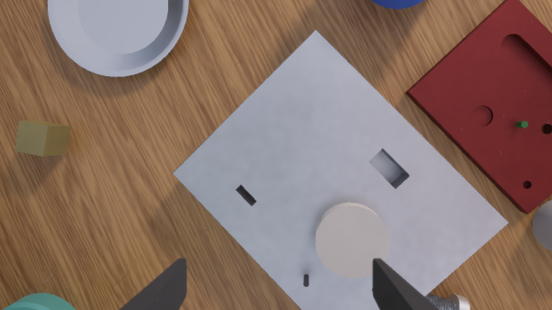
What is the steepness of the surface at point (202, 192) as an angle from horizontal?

around 0 deg

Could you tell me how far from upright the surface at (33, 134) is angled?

around 90 deg

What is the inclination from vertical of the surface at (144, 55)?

around 65 deg

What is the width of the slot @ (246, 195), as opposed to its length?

around 0.6 centimetres

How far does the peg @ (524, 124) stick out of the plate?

around 0.7 centimetres

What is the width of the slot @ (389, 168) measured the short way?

around 1.5 centimetres

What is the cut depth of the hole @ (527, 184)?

around 0.5 centimetres

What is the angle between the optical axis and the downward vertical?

around 8 deg

